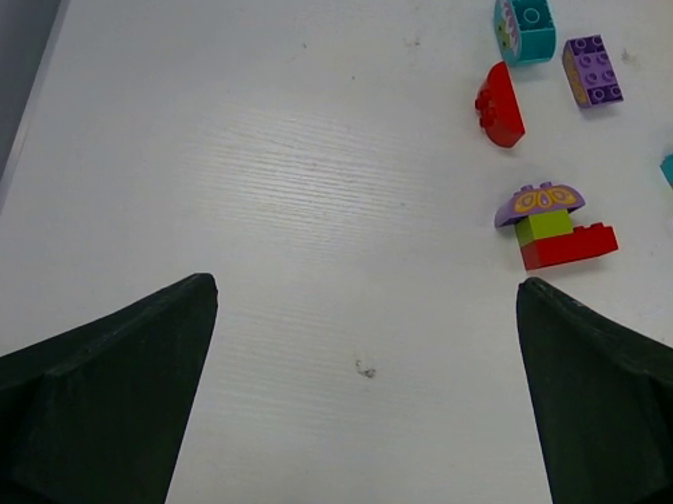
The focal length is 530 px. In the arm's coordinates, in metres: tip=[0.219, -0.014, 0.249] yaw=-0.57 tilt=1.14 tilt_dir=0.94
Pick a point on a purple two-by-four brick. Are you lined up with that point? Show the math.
Purple two-by-four brick: pixel (593, 64)
Where the gripper would land if lowered straight down: (336, 332)
Offset right in the picture ≈ 0.208 m
Offset up in the picture ≈ 0.220 m
Picture right, in the arm's axes = (cos(yaw), sin(yaw)) = (cos(-0.57), sin(-0.57)) = (0.842, -0.540)
Picture up, in the arm's axes = (-sin(yaw), cos(yaw)) = (0.540, 0.842)
Move = offset right × picture right + offset up × picture up = 0.208 × (0.842, -0.540) + 0.220 × (0.540, 0.842) = (0.294, 0.073) m
Target = tip + move = (0.219, -0.014) + (0.294, 0.073) = (0.513, 0.059) m
Distance to move = √(0.294² + 0.073²) = 0.303 m
Lined up (within 0.02 m)? 0.303 ≥ 0.02, so no
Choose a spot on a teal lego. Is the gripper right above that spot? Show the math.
Teal lego: pixel (525, 28)
Where the gripper would land if lowered straight down: (336, 332)
Offset right in the picture ≈ 0.144 m
Offset up in the picture ≈ 0.240 m
Picture right, in the arm's axes = (cos(yaw), sin(yaw)) = (cos(-0.57), sin(-0.57)) = (0.842, -0.540)
Picture up, in the arm's axes = (-sin(yaw), cos(yaw)) = (0.540, 0.842)
Move = offset right × picture right + offset up × picture up = 0.144 × (0.842, -0.540) + 0.240 × (0.540, 0.842) = (0.251, 0.124) m
Target = tip + move = (0.219, -0.014) + (0.251, 0.124) = (0.470, 0.110) m
Distance to move = √(0.251² + 0.124²) = 0.280 m
Lined up (within 0.02 m)? 0.280 ≥ 0.02, so no
